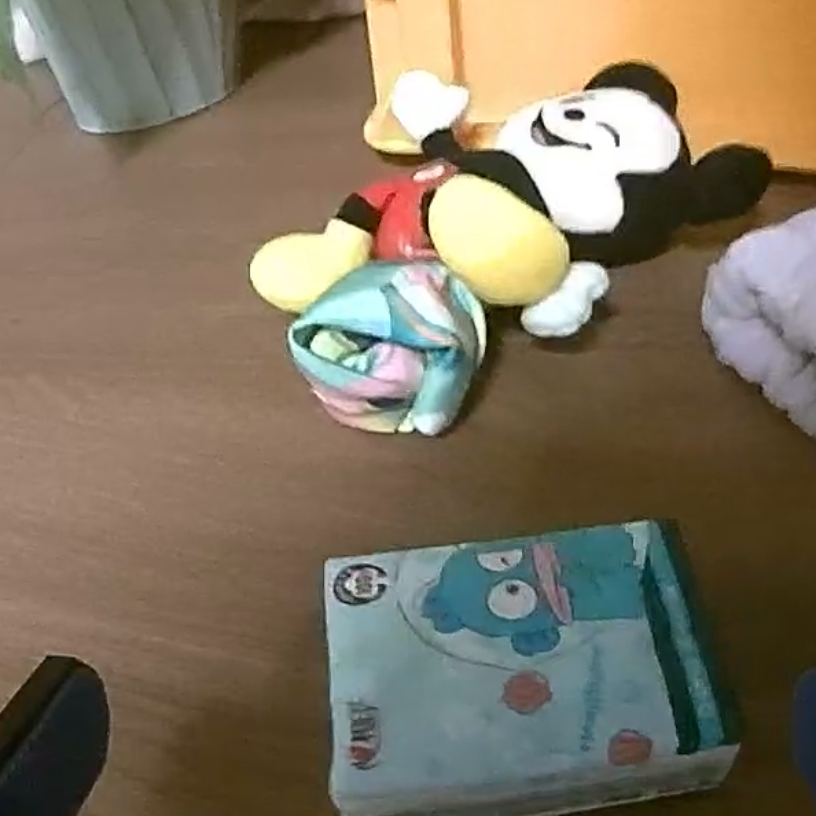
Suppose the mouse doll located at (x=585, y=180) gets towed away from the ribbed grey vase. Which side of the mouse doll is at the front, left or right?
Answer:
right
If the wrist rolled 180 degrees so the camera is upside down, would the mouse doll show up to the left or right of the ribbed grey vase?
Answer:
left
Flicking between left and right images of a stereo camera here, which would appear to jump less: the mouse doll or the ribbed grey vase?
Answer:
the ribbed grey vase
